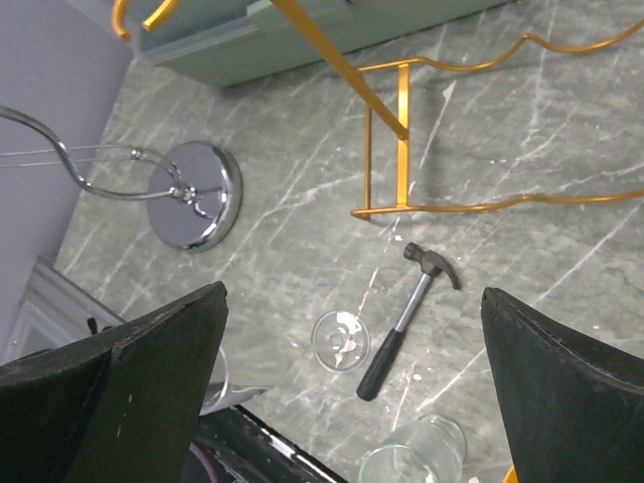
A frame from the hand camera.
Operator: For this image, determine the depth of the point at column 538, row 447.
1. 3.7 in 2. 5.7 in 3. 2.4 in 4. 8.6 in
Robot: 1.
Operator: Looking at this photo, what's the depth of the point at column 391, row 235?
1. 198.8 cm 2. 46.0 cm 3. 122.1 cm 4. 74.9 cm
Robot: 2.
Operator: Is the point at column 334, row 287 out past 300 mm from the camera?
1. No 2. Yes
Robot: 2.
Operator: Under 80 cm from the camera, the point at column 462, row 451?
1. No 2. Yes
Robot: 2.
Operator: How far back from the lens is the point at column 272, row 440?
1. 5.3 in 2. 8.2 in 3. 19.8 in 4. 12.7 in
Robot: 3.
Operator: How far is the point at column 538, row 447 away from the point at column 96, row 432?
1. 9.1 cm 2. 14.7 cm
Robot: 1.
